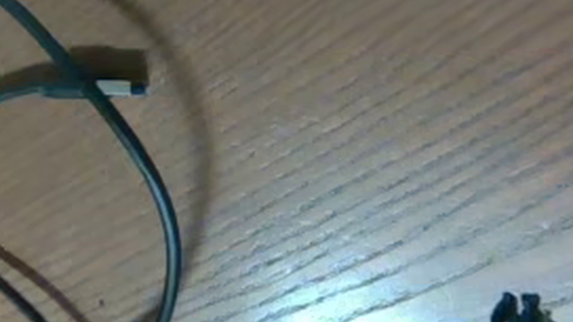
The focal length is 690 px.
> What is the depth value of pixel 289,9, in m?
0.207 m
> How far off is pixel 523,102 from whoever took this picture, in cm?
20.0 cm
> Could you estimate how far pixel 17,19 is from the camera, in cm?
22.5 cm
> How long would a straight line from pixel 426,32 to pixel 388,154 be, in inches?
1.4 in
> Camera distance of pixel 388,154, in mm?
209 mm
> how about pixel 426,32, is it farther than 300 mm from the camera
no
